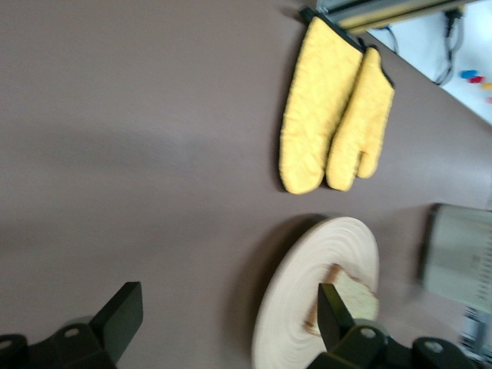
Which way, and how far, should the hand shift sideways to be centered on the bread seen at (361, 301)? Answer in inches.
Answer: About 8.2 inches to the right, I think.
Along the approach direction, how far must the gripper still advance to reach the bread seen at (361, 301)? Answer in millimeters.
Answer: Still 342 millimeters.
